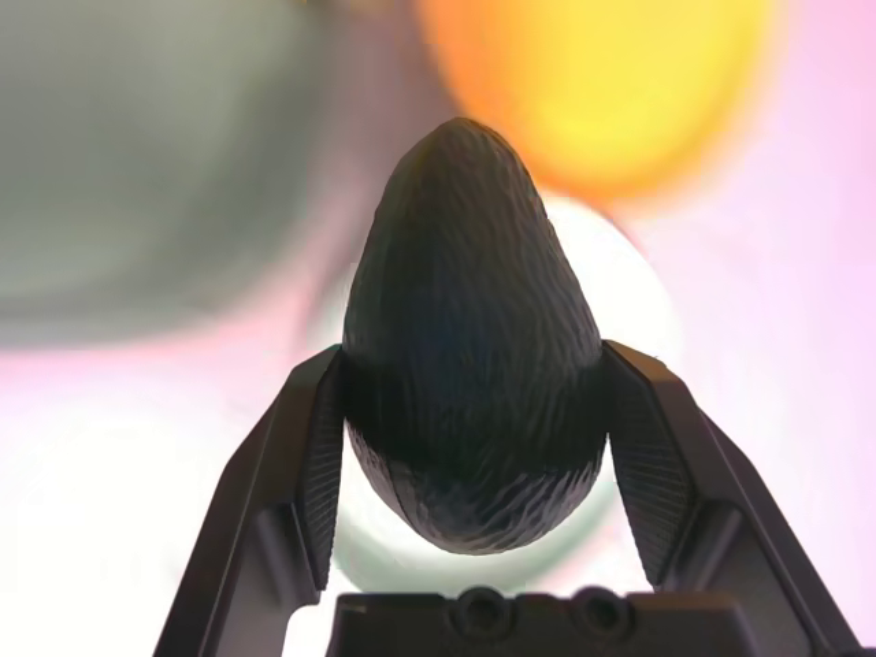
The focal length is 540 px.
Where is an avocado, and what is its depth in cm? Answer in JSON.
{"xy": [475, 411], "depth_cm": 9.9}
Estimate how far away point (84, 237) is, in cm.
17.5
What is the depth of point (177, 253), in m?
0.19
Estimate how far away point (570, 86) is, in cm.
23.1
